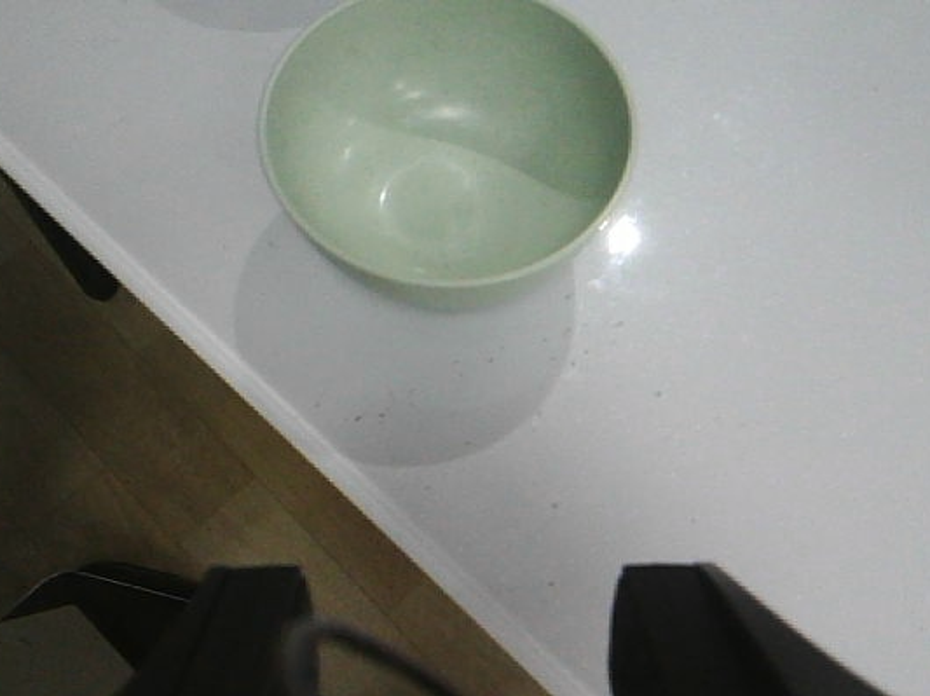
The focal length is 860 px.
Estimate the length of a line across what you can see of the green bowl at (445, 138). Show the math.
True size: about 12.6 cm
Edge pixels: (262, 143), (630, 143)
Apparent size = 630 - 262 = 368 px
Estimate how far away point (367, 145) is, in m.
0.343
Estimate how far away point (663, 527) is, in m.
0.311
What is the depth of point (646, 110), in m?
0.376
